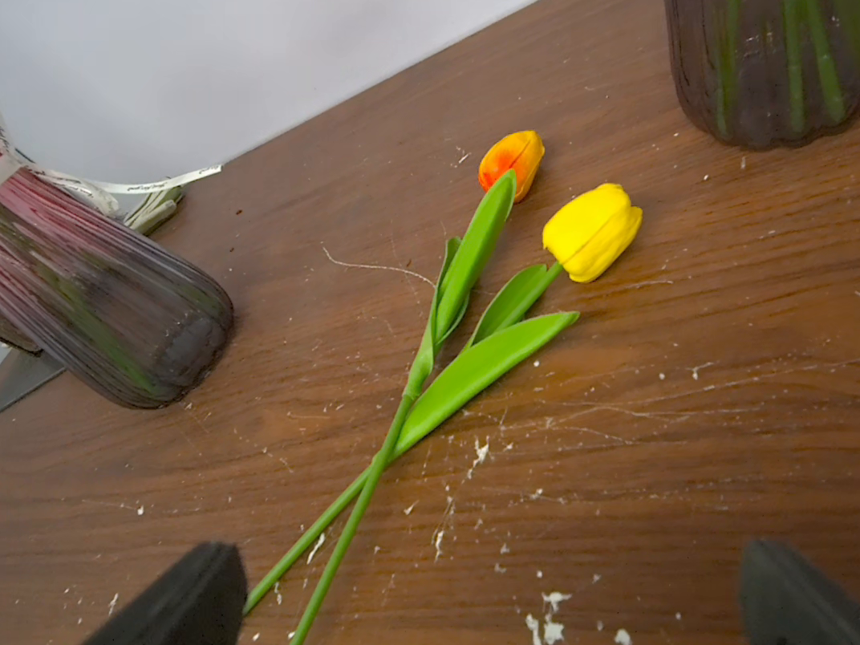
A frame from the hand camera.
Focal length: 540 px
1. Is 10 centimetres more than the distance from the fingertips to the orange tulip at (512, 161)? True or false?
false
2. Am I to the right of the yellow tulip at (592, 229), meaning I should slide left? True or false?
false
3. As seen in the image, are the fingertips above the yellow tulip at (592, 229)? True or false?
false
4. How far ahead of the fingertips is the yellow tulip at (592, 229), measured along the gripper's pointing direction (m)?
0.165
